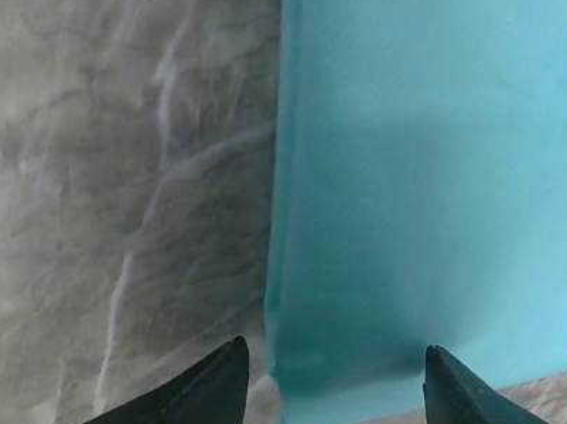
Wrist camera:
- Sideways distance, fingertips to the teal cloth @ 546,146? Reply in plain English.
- The side-to-side move that centers the gripper on the teal cloth @ 546,146 is 5.7 cm to the right.
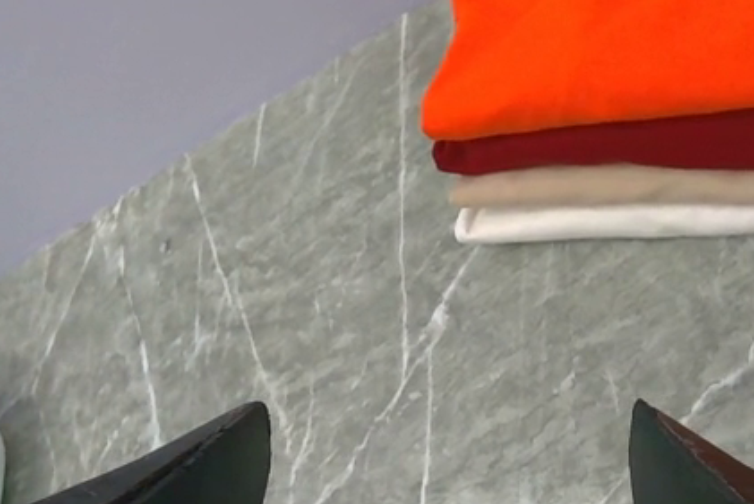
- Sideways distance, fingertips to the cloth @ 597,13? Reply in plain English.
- The side-to-side move that centers the gripper on the cloth @ 597,13 is 6.7 cm to the right.
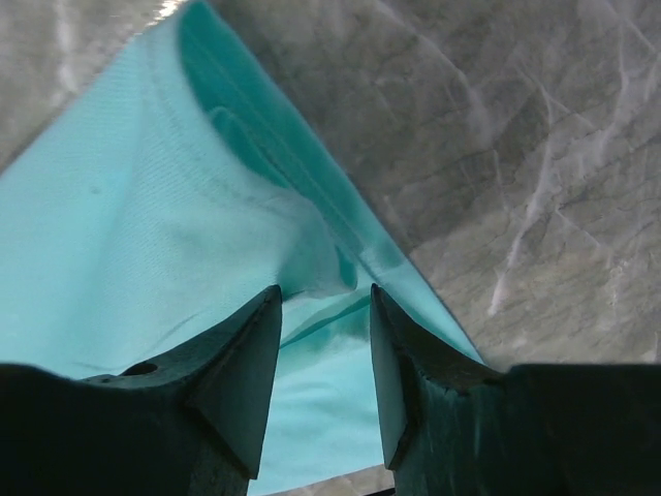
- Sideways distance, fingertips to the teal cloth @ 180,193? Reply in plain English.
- The side-to-side move that centers the gripper on the teal cloth @ 180,193 is 4.6 cm to the left.
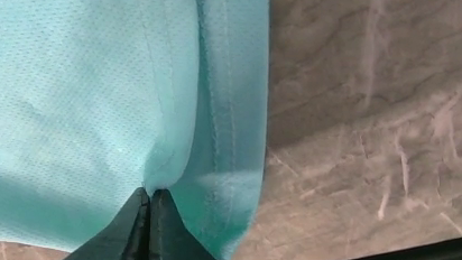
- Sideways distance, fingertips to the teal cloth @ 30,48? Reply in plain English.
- The side-to-side move that centers the gripper on the teal cloth @ 30,48 is 3.3 cm to the left.
